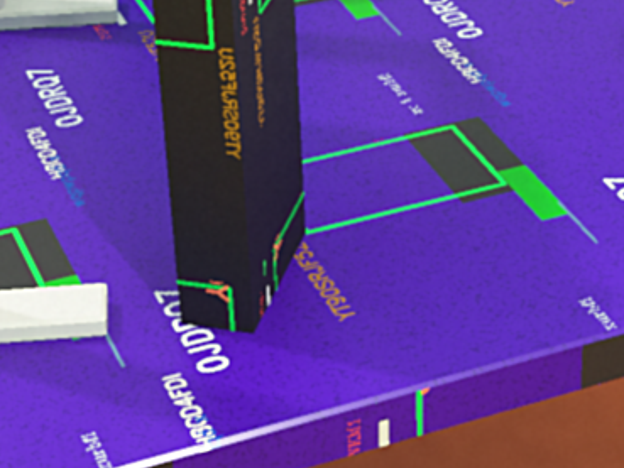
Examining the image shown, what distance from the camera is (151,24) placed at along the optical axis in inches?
48.18

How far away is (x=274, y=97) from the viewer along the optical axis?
3.078ft

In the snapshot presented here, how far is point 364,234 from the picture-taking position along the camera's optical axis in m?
1.02

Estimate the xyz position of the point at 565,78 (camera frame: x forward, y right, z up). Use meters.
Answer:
(1.149, 0.145, 0.089)

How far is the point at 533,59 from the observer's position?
1169 millimetres

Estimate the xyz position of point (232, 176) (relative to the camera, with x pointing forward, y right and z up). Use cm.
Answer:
(90.7, -3.6, 2.6)

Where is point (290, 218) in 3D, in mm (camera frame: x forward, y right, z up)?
(990, -11, 7)

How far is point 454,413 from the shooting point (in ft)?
3.06

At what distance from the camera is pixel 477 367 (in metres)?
0.93

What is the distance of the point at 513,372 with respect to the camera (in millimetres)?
932

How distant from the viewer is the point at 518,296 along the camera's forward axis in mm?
971

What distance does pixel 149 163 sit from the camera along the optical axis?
1.09m
